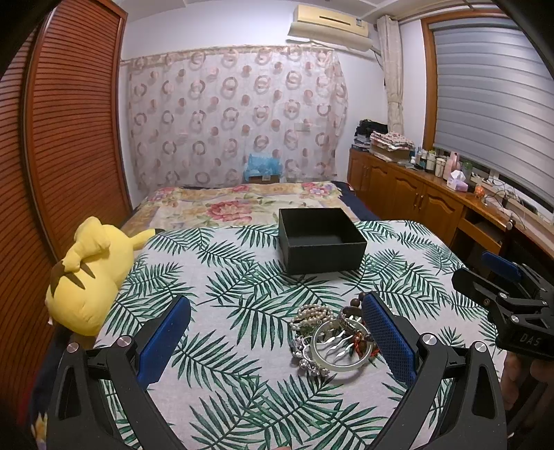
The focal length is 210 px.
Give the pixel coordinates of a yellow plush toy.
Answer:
(88, 268)

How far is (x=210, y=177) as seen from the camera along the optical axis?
81.80 inches

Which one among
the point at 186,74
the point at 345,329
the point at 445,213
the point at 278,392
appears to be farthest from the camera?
the point at 186,74

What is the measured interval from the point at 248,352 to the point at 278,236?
0.250 meters

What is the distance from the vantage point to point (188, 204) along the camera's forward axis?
126.3 cm

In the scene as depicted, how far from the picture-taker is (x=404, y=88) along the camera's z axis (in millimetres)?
1525

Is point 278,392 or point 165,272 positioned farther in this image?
point 165,272

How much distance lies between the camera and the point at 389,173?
160.2cm

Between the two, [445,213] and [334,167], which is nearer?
[445,213]

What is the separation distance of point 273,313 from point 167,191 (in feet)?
4.503

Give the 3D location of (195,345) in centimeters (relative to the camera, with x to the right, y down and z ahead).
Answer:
(-9.8, 13.2, 21.9)

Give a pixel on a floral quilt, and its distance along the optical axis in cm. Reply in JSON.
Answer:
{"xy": [242, 204], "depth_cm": 128.4}

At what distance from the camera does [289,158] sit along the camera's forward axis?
2.128m

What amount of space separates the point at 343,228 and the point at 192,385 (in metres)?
0.360

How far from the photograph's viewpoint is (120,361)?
0.048m

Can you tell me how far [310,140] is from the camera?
205.0 cm

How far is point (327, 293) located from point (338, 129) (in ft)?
7.203

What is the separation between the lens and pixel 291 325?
9.85 inches

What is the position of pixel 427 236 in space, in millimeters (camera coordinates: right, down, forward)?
(375, 3, 438)
